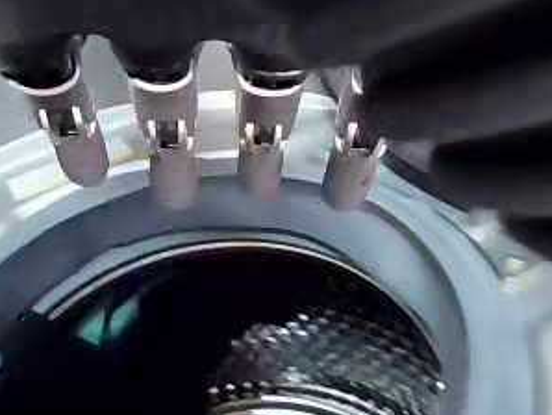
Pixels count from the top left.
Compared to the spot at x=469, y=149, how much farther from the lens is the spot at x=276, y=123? 0.073 m
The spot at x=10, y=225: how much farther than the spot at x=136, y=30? 0.310 m
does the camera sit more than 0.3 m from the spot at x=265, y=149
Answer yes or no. No
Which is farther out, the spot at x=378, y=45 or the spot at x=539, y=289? The spot at x=539, y=289
